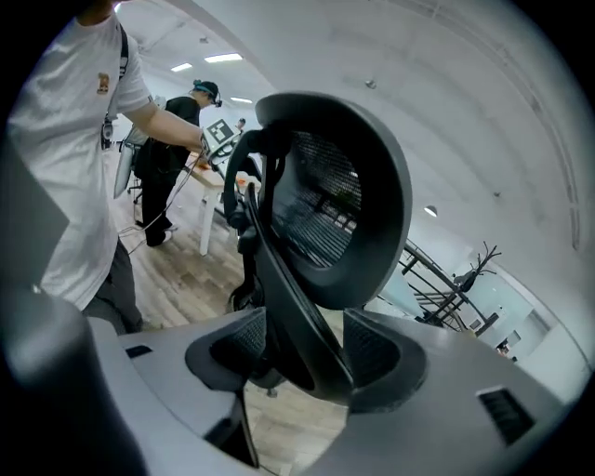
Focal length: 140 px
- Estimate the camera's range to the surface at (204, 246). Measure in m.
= 1.414
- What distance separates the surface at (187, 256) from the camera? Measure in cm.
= 130.6
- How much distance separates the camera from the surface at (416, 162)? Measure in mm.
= 3936
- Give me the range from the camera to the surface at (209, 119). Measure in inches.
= 186.6
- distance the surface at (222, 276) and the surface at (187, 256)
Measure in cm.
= 48.0
